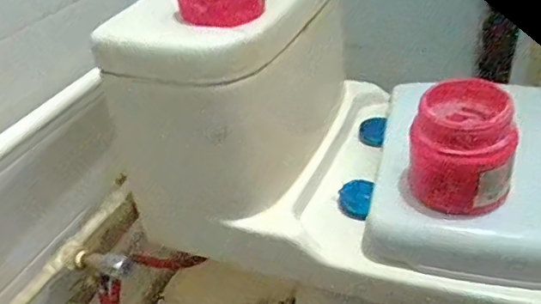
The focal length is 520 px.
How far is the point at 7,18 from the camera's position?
662 millimetres

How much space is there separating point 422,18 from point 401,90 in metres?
0.336

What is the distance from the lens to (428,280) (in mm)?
542

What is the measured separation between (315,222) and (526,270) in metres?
0.227

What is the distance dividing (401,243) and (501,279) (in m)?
0.103

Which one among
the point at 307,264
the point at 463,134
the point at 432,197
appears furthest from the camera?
the point at 307,264

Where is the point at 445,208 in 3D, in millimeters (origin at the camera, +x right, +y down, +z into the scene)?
(178, 57, 530)

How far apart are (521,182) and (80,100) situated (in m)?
0.476

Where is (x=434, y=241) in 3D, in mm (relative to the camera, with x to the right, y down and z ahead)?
(170, 93, 541)

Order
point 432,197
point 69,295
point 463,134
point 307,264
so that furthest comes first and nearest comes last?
point 69,295, point 307,264, point 432,197, point 463,134

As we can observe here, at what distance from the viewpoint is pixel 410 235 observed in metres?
0.550

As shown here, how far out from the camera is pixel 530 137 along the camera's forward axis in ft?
1.601

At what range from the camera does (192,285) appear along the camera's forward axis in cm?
103.5

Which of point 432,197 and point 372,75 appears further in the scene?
point 372,75

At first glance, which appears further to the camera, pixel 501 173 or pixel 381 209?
pixel 381 209

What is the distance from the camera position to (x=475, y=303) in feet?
1.760

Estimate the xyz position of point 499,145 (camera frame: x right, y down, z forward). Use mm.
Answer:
(214, -6, 488)

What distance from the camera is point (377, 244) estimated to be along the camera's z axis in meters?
0.568

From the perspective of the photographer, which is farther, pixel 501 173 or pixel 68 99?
pixel 68 99

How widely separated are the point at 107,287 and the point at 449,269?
0.480 meters

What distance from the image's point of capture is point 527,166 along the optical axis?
504 millimetres

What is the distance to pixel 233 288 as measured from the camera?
1029 millimetres

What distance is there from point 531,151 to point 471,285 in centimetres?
14.7
